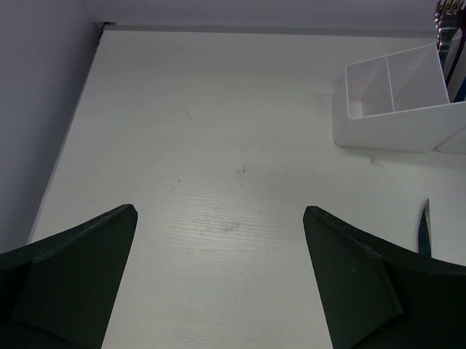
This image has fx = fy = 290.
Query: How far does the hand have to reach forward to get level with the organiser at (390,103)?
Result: The gripper's remaining advance to be level with the organiser at (390,103) is 222 mm.
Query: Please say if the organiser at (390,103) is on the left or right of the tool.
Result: Relative to my fingers, the organiser at (390,103) is on my right.
